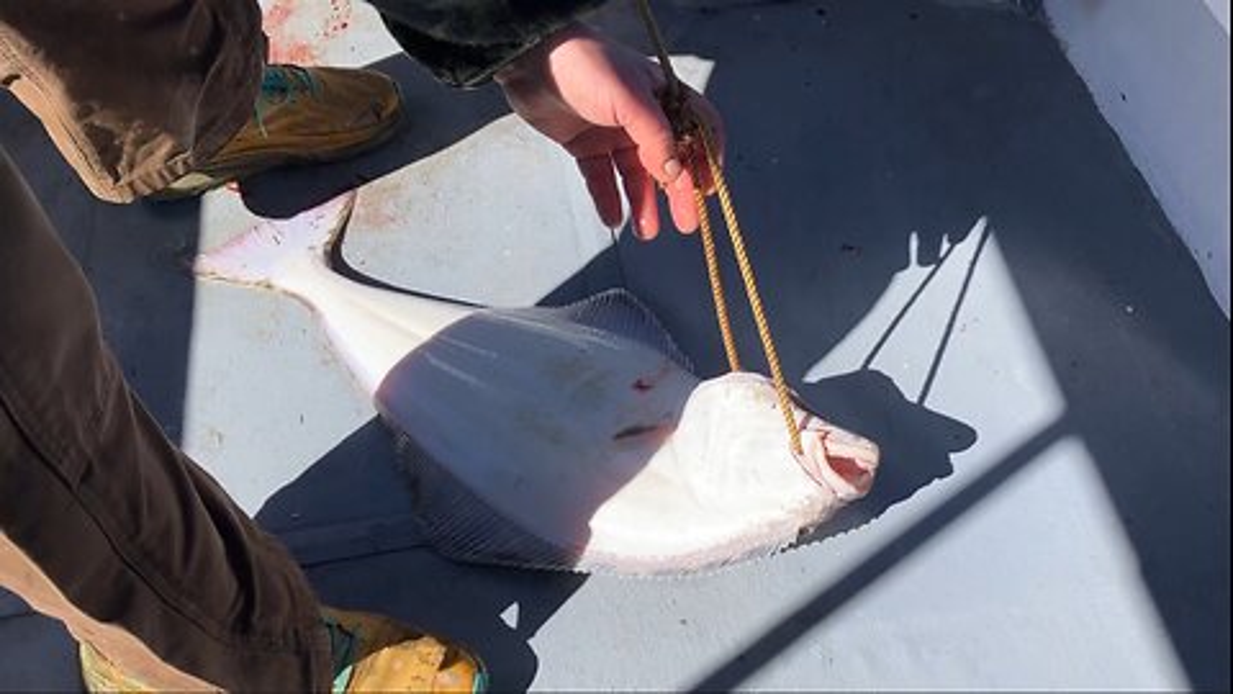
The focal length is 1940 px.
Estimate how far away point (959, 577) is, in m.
1.44
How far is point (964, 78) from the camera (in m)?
1.74
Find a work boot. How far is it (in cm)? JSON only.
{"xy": [301, 124], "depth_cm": 178.9}
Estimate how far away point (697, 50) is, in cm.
182.3
